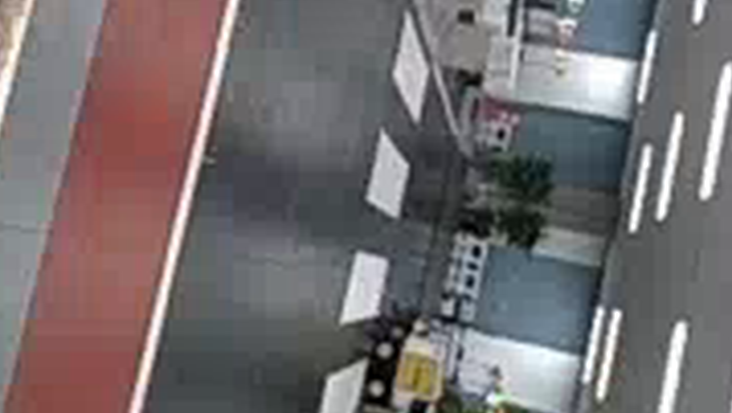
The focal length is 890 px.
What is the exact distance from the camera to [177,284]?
3178 millimetres

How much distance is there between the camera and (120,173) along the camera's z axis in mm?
2503

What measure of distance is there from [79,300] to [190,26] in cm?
92.9

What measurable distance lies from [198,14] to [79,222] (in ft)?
2.794

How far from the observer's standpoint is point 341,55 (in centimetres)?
492.2

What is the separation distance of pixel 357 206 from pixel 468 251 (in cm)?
810.9

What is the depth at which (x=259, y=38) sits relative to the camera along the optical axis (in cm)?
344.9

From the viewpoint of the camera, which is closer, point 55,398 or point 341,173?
point 55,398

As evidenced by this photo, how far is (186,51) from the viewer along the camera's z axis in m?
2.762

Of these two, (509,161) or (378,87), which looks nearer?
(378,87)

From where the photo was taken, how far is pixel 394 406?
8700 mm

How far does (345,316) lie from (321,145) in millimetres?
2313

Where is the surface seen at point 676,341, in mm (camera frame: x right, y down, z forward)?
(2738, 1188, 8395)

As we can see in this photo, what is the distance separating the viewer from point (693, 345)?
775.1 centimetres

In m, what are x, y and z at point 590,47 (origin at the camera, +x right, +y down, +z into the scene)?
(3.245, -2.355, 13.313)

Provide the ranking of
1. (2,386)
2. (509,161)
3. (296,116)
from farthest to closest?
1. (509,161)
2. (296,116)
3. (2,386)

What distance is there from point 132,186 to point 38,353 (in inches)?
22.96

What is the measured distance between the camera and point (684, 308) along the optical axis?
837.9cm

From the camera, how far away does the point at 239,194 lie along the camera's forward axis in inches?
143.83

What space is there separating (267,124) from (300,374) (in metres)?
2.282

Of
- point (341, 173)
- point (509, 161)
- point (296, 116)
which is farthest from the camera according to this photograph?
point (509, 161)

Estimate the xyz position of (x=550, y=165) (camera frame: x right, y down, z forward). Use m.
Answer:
(2.770, -0.651, 14.034)

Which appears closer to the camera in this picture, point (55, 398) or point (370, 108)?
point (55, 398)
